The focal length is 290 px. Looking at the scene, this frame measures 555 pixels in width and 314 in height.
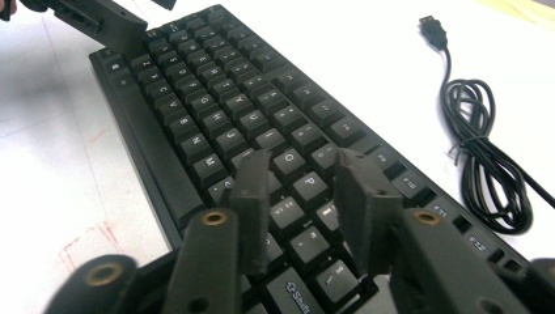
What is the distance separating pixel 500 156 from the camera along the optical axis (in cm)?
15.9

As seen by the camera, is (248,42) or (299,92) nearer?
(299,92)

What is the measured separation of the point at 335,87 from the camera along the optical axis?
8.77 inches

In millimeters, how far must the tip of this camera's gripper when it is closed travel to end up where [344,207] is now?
28

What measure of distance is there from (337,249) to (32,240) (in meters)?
0.165

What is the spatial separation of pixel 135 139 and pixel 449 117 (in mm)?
209

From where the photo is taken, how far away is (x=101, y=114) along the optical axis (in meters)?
0.214

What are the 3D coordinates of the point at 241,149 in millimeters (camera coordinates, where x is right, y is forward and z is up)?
(-21, 167, 4)

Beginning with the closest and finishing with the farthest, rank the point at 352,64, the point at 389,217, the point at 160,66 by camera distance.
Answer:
the point at 389,217 < the point at 160,66 < the point at 352,64

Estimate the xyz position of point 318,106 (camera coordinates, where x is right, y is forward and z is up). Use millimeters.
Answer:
(26, 179, 31)

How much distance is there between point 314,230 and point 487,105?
6.61 inches

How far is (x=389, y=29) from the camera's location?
269 mm

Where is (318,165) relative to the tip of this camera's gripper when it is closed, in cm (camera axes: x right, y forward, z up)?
(1.4, 4.1, 0.2)

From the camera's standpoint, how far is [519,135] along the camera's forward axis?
19.0cm

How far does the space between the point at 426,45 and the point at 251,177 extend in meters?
0.244

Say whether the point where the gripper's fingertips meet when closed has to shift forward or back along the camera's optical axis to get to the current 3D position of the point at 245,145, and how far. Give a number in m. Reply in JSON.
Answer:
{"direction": "forward", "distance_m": 0.055}

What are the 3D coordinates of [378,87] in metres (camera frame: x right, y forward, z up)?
(0.080, 0.222, 0.054)

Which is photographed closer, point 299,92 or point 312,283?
point 312,283

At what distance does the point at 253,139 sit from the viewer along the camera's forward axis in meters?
0.168

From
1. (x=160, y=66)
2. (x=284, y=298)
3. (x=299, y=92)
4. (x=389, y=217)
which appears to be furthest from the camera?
(x=160, y=66)

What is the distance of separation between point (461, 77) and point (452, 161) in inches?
3.52

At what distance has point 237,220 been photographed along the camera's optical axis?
2.75 inches

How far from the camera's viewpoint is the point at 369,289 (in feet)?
0.388

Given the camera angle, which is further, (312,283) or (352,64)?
(352,64)

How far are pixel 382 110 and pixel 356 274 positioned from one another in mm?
127

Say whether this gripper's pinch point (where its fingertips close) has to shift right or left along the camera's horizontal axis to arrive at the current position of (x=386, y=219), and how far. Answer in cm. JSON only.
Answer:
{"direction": "right", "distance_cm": 1.9}

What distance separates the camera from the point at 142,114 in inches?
7.38
